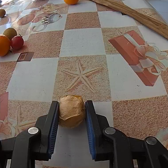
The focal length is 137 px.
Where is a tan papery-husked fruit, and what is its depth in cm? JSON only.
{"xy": [71, 110], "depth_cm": 9.9}
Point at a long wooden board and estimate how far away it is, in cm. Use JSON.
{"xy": [137, 16], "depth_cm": 20.6}
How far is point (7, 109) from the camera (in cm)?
13.9
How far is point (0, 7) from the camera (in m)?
0.403
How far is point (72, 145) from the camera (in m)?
0.107
